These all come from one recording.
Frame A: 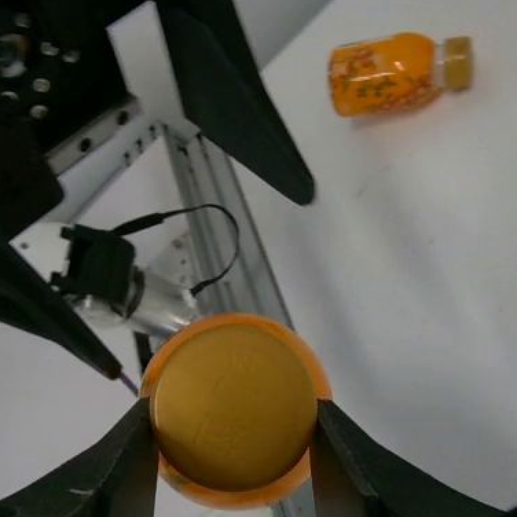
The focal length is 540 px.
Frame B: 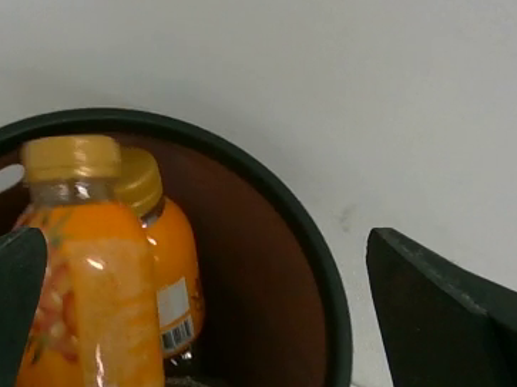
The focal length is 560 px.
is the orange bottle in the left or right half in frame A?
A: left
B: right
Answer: B
